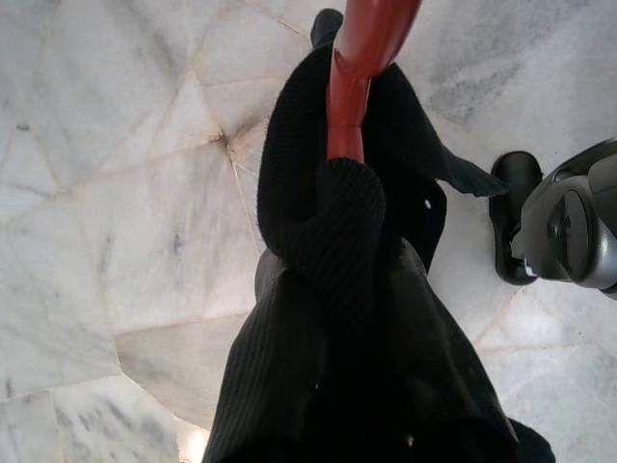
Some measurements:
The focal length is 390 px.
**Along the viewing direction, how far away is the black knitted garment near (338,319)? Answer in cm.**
Close to 6.6 cm.

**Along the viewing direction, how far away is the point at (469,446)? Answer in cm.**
Close to 8.0 cm.

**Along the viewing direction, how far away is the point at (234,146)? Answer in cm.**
Close to 67.8 cm.

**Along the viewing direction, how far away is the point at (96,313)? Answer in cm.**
Close to 81.0 cm.

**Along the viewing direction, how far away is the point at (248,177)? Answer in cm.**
Close to 68.0 cm.

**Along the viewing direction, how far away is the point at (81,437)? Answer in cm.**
Close to 86.7 cm.

